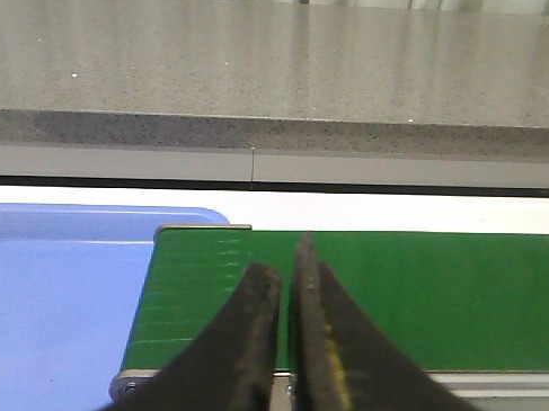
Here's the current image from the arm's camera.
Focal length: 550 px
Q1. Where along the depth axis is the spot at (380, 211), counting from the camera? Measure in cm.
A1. Roughly 62.8 centimetres.

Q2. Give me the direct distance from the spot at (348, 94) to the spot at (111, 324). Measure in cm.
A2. Approximately 40.1 centimetres.

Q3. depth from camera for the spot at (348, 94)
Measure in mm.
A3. Roughly 690 millimetres from the viewpoint.

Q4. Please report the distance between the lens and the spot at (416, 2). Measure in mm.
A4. I'd say 1125 millimetres.

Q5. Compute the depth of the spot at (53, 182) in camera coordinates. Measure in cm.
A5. I'd estimate 64.3 centimetres.

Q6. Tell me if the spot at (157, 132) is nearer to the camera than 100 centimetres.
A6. yep

